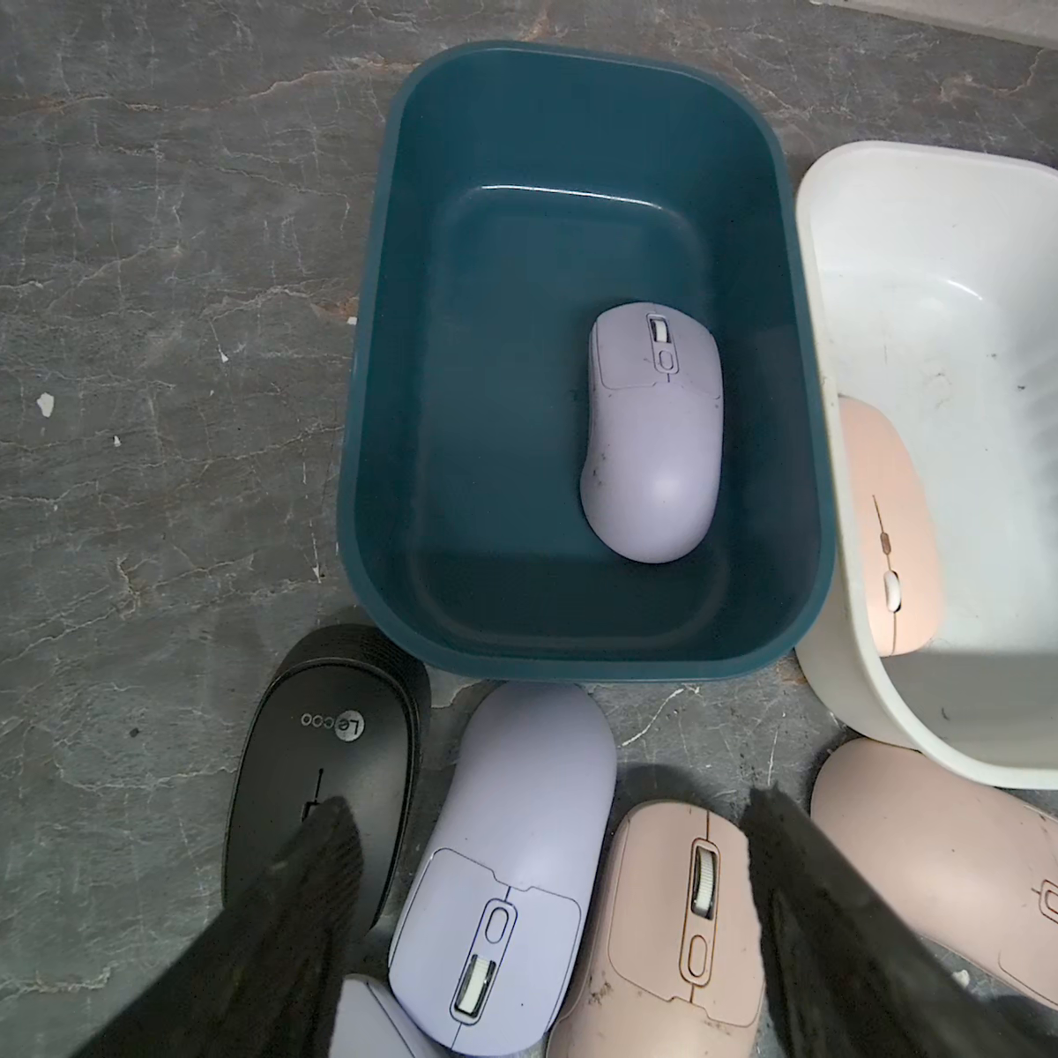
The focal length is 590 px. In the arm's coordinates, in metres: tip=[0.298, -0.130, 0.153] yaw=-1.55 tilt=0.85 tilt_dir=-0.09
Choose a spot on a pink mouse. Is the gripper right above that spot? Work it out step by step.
Pink mouse: pixel (681, 924)
Where the gripper would land: (514, 796)
Error right in the image ≈ 0.054 m
Error up in the image ≈ -0.035 m
Image right, in the arm's axes = (cos(yaw), sin(yaw)) = (cos(-1.55), sin(-1.55)) = (0.021, -1.000)
Image up, in the arm's axes = (-sin(yaw), cos(yaw)) = (1.000, 0.021)
Move = error right * image right + error up * image up = 0.054 * (0.021, -1.000) + (-0.035) * (1.000, 0.021) = (-0.034, -0.055) m
Target = tip + move = (0.298, -0.130) + (-0.034, -0.055) = (0.264, -0.185) m
Length of the move = sqrt((-0.034)^2 + (-0.055)^2) = 0.065 m
Lined up (within 0.02 m)? 0.065 >= 0.02, so no
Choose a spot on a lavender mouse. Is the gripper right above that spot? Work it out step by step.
Lavender mouse: pixel (507, 825)
Where the gripper would land: (514, 796)
Error right in the image ≈ -0.002 m
Error up in the image ≈ -0.008 m
Image right, in the arm's axes = (cos(yaw), sin(yaw)) = (cos(-1.55), sin(-1.55)) = (0.021, -1.000)
Image up, in the arm's axes = (-sin(yaw), cos(yaw)) = (1.000, 0.021)
Move = error right * image right + error up * image up = -0.002 * (0.021, -1.000) + (-0.008) * (1.000, 0.021) = (-0.008, 0.002) m
Target = tip + move = (0.298, -0.130) + (-0.008, 0.002) = (0.290, -0.128) m
Length of the move = sqrt((-0.008)^2 + 0.002^2) = 0.008 m
Lined up (within 0.02 m)? 0.008 < 0.02, so yes
